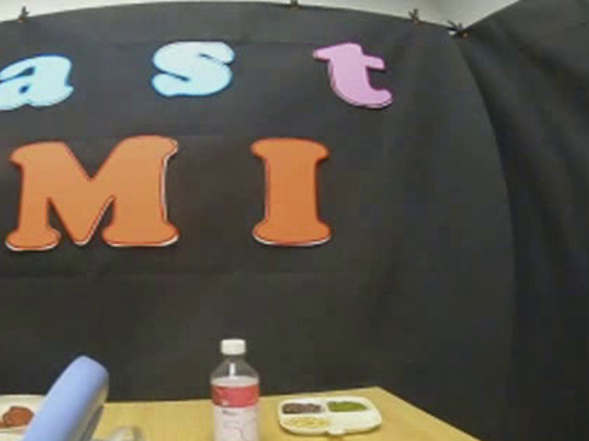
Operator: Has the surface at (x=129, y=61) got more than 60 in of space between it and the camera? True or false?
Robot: False.
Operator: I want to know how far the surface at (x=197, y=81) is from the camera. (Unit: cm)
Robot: 91.0 cm.
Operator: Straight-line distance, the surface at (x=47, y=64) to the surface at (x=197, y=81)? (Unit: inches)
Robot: 12.7 in.
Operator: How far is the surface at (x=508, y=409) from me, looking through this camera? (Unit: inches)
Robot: 36.7 in.
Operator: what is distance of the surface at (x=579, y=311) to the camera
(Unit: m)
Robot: 0.835 m.
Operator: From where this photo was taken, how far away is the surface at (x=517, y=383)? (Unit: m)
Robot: 0.932 m.
